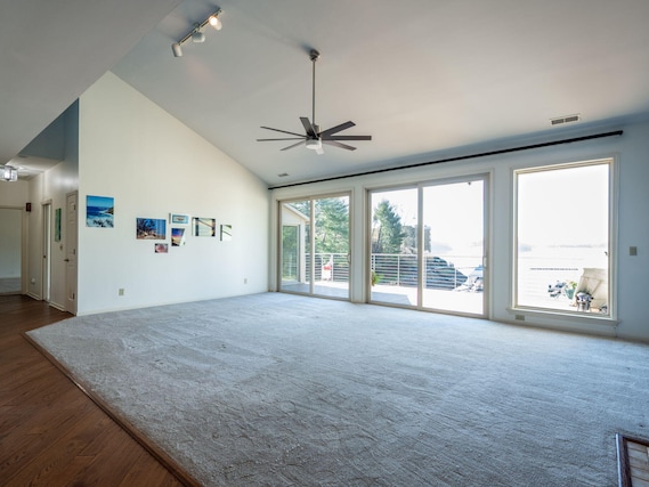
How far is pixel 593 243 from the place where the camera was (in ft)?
15.5

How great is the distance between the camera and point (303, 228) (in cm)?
834

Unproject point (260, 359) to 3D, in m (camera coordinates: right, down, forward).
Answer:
(-0.66, 1.21, 3.54)

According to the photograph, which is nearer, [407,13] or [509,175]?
[407,13]

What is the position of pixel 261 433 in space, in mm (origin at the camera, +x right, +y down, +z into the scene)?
(-395, 1203, 2148)

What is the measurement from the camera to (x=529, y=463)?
72.6 inches

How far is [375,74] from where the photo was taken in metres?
4.39

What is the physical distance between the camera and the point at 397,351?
12.5 feet

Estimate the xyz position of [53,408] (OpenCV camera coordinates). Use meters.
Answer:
(-2.01, 1.23, 2.56)

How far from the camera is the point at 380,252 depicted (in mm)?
6913

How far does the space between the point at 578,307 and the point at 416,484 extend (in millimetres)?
4554

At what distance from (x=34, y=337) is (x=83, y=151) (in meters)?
3.06

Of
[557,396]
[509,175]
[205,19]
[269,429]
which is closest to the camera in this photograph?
[269,429]

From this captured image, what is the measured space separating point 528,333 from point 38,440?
5.22 meters

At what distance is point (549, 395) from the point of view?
270cm

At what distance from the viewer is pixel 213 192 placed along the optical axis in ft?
24.8

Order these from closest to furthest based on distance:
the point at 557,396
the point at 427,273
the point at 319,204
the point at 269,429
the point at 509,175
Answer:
the point at 269,429
the point at 557,396
the point at 509,175
the point at 427,273
the point at 319,204

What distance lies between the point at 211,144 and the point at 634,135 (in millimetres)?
7272

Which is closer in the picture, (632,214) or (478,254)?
(632,214)

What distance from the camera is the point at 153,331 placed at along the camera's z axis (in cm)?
472

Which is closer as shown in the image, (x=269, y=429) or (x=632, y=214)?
(x=269, y=429)

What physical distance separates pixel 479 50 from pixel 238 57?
3.10 m

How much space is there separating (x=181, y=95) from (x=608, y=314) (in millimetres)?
7454
